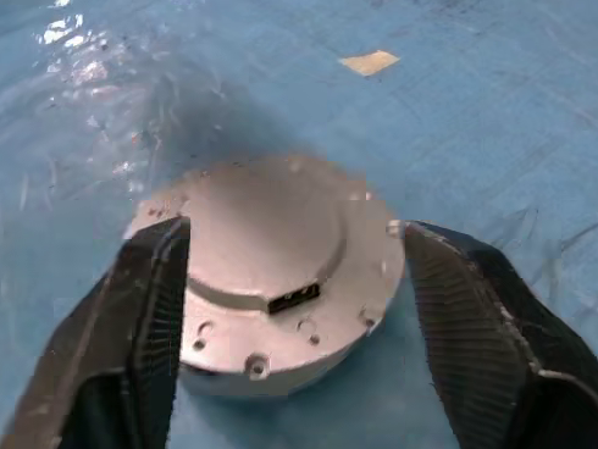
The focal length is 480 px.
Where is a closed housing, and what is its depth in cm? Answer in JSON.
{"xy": [278, 358], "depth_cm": 13.8}
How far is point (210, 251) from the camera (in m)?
0.160
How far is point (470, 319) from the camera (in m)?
0.074
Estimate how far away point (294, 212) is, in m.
0.167
